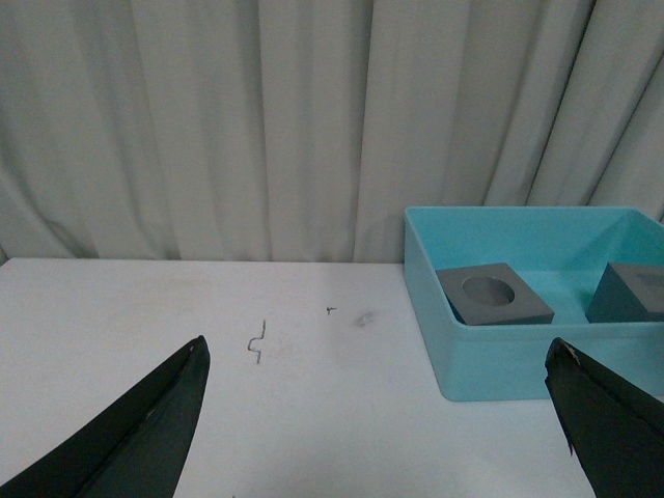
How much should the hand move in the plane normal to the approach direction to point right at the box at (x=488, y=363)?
The gripper should go 130 mm right and 197 mm down.
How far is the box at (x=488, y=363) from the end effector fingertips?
303 mm in a straight line.
